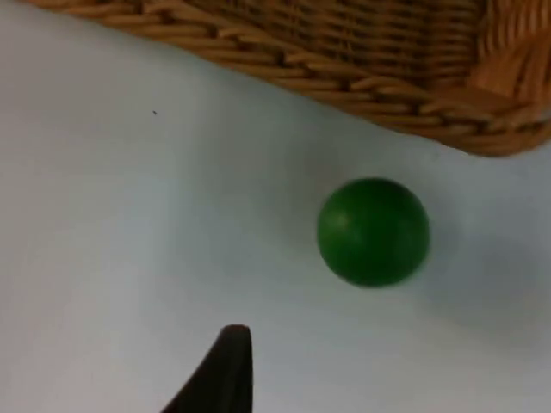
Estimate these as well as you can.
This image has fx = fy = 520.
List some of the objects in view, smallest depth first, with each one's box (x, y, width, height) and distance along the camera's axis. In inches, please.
- green ball: [317, 178, 113, 109]; 7.7 in
- brown wicker basket: [23, 0, 528, 156]; 8.6 in

